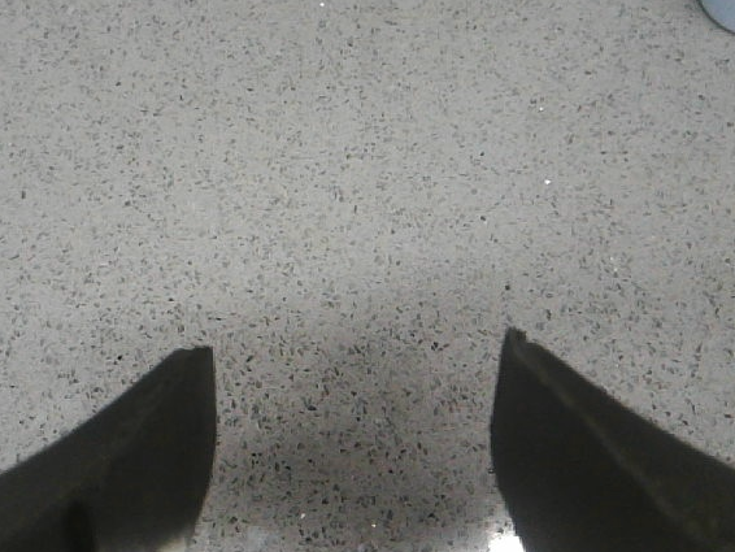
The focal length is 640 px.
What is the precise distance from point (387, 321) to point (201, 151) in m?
0.12

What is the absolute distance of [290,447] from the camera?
260 mm

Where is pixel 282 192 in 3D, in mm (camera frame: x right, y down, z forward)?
(-40, -39, 293)

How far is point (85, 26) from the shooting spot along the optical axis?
12.66 inches

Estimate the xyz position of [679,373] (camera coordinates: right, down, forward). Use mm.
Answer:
(128, 39, 269)

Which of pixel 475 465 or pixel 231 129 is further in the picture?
pixel 231 129

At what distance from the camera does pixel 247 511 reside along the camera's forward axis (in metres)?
0.25

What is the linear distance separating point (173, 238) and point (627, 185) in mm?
209

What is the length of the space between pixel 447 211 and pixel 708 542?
9.12 inches

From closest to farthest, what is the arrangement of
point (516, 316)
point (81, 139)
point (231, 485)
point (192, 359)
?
point (192, 359) → point (231, 485) → point (516, 316) → point (81, 139)

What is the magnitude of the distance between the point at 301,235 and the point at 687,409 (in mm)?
175

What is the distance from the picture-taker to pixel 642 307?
277 mm

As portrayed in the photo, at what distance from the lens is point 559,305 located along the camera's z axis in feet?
0.91

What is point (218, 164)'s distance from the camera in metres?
0.30

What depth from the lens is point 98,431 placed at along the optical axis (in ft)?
0.27

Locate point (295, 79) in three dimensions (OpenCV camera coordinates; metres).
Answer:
(-0.036, -0.098, 0.312)

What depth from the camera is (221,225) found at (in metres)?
0.29

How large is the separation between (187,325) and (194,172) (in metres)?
0.07

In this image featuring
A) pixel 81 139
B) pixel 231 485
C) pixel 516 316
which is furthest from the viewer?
pixel 81 139

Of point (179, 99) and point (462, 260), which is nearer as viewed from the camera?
point (462, 260)

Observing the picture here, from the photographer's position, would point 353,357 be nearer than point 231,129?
Yes

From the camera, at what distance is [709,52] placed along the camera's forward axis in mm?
316

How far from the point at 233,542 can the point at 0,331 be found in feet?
0.44
